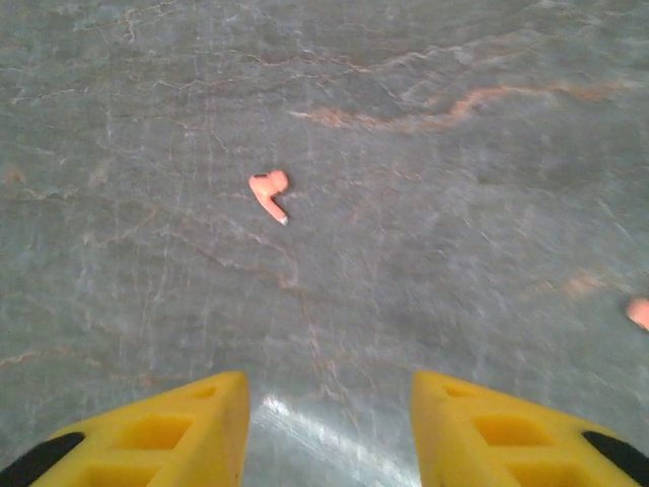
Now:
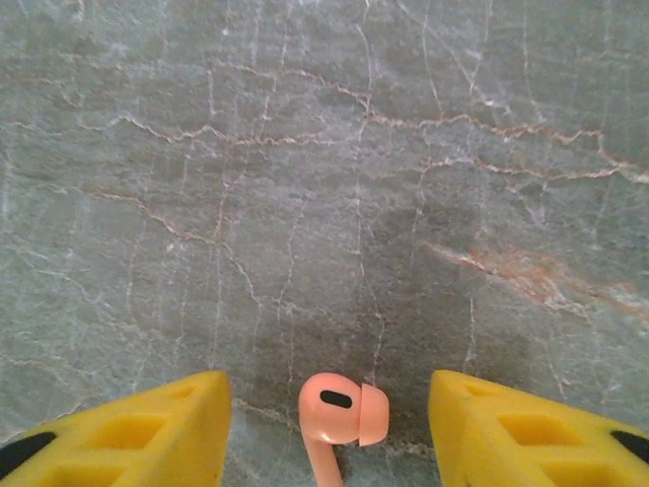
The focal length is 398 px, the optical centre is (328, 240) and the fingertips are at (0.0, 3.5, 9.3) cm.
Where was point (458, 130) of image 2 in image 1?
[295, 63]
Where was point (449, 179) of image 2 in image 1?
[294, 83]
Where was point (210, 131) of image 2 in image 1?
[197, 81]
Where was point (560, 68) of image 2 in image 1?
[330, 32]
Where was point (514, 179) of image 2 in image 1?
[318, 79]
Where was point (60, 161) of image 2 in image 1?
[132, 107]
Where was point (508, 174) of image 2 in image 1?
[315, 77]
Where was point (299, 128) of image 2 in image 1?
[233, 74]
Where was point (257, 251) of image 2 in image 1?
[222, 128]
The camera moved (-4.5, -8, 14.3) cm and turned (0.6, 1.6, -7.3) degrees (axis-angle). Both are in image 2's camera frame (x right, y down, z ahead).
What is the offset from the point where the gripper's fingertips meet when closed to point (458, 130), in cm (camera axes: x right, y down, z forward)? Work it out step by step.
In image 1: (295, 63)
Lens distortion: small
With the camera's turn undone = (295, 63) rotated by (-0.6, -1.6, 7.3) degrees = (306, 64)
Disparity in x = 306 - 458 = -152 px
Pixels from centre = 306 - 328 = -22 px
Depth = (focal length * move right - pixels from centre * move ahead) / disparity = (398 * (-4.5) - (-22) * 14.3) / (-152) = (-1791 - (-314.6)) / (-152) = -1476.4 / (-152) = 9.7 cm
Right of the camera = (x - centre x) * depth / focal length = (458 - 328) * 9.7 / 398 = 3.2 cm
Down from the camera = (y - centre y) * depth / focal length = (130 - 240) * 9.7 / 398 = -2.7 cm
Offset = (right, down, depth) - fingertips = (3.2, -2.7, 9.7) - (0.0, 3.5, 9.3) = (3.2, -6.2, 0.4) cm
Between the fingers? no
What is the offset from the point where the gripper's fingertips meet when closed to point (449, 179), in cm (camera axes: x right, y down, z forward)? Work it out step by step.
In image 1: (294, 83)
Lens distortion: small
With the camera's turn undone = (294, 83) rotated by (-0.6, -1.6, 7.3) degrees = (303, 84)
Disparity in x = 303 - 449 = -146 px
Pixels from centre = 303 - 328 = -25 px
Depth = (focal length * move right - pixels from centre * move ahead) / disparity = (398 * (-4.5) - (-25) * 14.3) / (-146) = (-1791 - (-357.5)) / (-146) = -1433.5 / (-146) = 9.8 cm
Right of the camera = (x - centre x) * depth / focal length = (449 - 328) * 9.8 / 398 = 3.0 cm
Down from the camera = (y - centre y) * depth / focal length = (179 - 240) * 9.8 / 398 = -1.5 cm
Offset = (right, down, depth) - fingertips = (3.0, -1.5, 9.8) - (0.0, 3.5, 9.3) = (3.0, -5.0, 0.5) cm
Between the fingers? no
